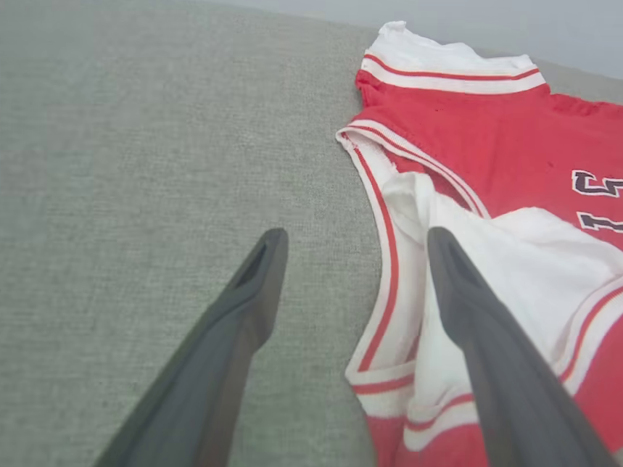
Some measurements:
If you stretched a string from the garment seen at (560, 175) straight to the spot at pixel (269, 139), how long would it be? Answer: approx 7.8 in
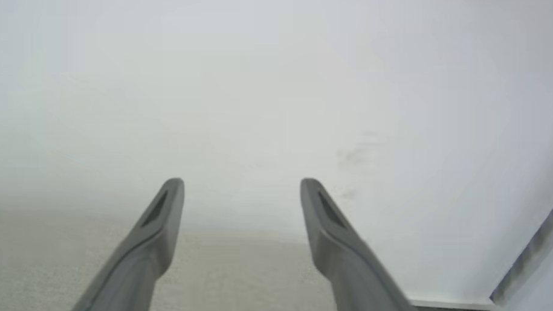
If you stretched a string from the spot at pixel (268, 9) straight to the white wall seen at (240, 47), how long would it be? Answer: approx 3.0 in
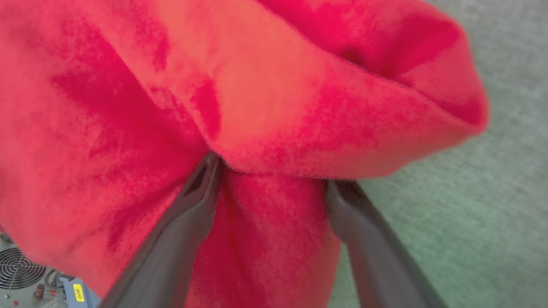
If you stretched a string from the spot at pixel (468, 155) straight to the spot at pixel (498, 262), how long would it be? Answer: approx 1.3 in
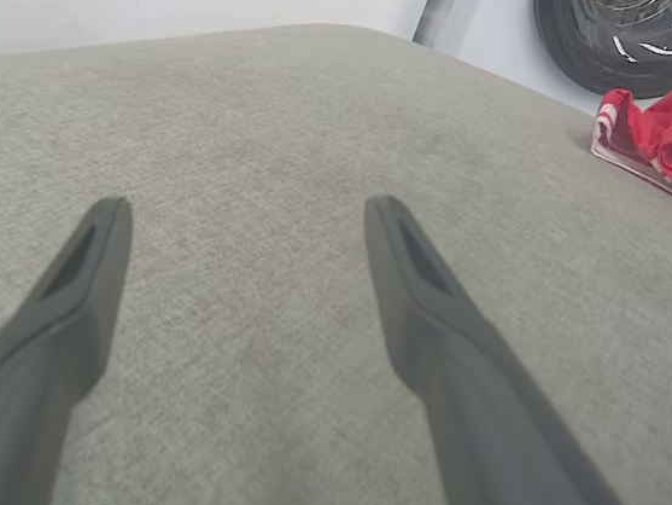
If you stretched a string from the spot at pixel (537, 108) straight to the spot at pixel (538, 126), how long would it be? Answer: approx 2.0 in
